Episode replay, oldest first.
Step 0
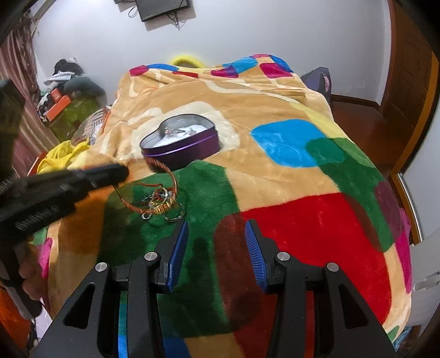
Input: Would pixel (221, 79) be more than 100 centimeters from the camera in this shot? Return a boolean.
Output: False
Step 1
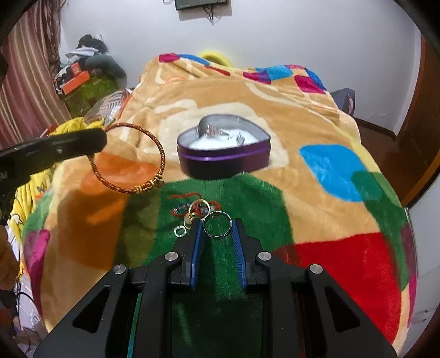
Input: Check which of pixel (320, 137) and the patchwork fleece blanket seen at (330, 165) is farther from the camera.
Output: Pixel (320, 137)
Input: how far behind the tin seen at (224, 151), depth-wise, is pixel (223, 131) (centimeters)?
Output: 5.8 centimeters
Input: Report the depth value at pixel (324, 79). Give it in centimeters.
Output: 101.5 centimeters
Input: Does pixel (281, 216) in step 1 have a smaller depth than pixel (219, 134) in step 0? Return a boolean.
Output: True
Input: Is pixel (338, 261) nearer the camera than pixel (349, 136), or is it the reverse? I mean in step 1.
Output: Pixel (338, 261)
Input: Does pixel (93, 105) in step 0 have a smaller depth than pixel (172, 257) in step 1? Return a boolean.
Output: False
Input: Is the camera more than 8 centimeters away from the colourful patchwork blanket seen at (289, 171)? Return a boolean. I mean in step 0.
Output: True
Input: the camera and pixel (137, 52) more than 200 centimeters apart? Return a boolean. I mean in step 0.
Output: False
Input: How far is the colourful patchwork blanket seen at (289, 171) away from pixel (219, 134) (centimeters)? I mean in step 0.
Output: 11.8 centimeters
